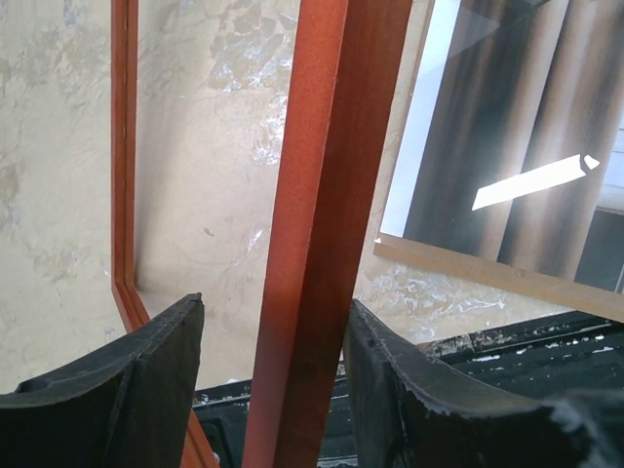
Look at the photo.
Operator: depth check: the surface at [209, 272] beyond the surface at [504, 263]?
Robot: Yes.
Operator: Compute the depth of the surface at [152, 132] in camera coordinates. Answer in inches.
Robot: 16.0
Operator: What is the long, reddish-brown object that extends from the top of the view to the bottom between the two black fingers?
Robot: It is a straight bar that resembles a piece of a frame.
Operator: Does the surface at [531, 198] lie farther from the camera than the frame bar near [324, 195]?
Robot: Yes.
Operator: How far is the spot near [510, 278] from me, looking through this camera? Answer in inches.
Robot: 10.9
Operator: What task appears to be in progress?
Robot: A frame appears to be in the process of being handled or assembled on a flat surface.
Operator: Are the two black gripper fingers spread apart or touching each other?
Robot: The two black gripper fingers are spread apart.
